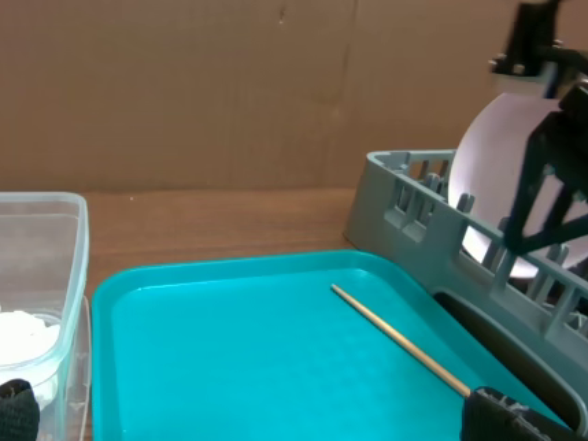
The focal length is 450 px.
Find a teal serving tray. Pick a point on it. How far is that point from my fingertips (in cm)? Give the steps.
Where the fingertips would meet: at (248, 405), depth ~ 9.5 cm
Teal serving tray: at (261, 396), depth ~ 31.0 cm
Ahead = object depth - fingertip depth = 31.0 - 9.5 = 21.5 cm
Right of the fingertips ~ 0.7 cm
Down from the fingertips ~ 7.0 cm
Straight-line distance = sqrt(ahead**2 + right**2 + down**2) = sqrt(21.5**2 + 0.7**2 + 7.0**2) = 22.6 cm
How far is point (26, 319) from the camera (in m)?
0.301
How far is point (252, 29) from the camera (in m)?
0.539
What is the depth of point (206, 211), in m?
0.564
